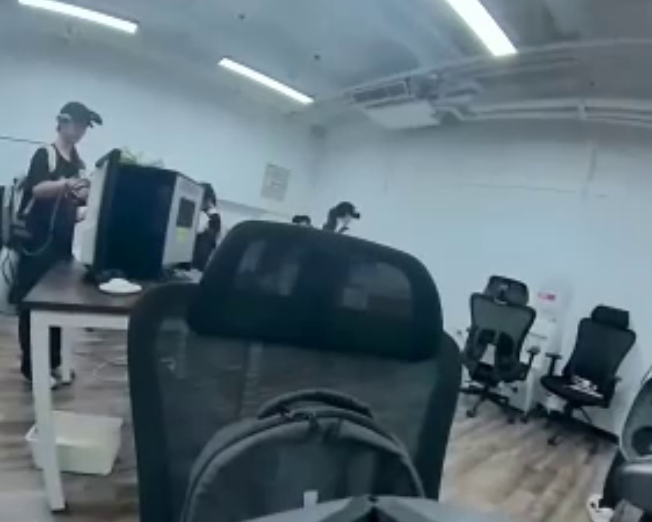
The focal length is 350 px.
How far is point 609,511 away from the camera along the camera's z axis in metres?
1.219

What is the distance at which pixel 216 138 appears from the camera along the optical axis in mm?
5398

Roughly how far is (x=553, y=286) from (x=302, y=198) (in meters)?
4.532

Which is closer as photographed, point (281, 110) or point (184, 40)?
point (184, 40)

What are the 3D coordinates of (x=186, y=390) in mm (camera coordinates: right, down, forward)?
(-198, 175, 455)

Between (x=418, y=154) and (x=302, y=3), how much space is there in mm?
2332

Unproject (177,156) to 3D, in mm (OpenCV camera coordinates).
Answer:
(-2203, -1581, 5101)

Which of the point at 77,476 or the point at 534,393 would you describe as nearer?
the point at 77,476

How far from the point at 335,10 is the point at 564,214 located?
10.499ft

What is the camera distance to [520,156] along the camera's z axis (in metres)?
3.438

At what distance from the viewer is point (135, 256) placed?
1.450 metres

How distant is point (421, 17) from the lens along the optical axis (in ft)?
10.235

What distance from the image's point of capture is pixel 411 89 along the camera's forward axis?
3807 millimetres

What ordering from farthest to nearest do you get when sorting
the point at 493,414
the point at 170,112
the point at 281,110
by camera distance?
the point at 281,110
the point at 170,112
the point at 493,414

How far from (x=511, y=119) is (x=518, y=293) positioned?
2323 millimetres

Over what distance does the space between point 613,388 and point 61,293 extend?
3533 mm

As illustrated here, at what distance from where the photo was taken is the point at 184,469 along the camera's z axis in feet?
1.373

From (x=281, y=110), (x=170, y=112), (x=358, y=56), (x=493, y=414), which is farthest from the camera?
(x=281, y=110)

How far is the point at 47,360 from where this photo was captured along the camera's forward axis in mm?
925

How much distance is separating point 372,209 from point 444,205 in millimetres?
1275

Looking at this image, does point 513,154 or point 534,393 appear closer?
point 534,393

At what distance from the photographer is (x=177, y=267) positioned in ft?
5.820

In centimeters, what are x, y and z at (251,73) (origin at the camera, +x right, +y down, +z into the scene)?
(-91.3, -227.3, 408.3)
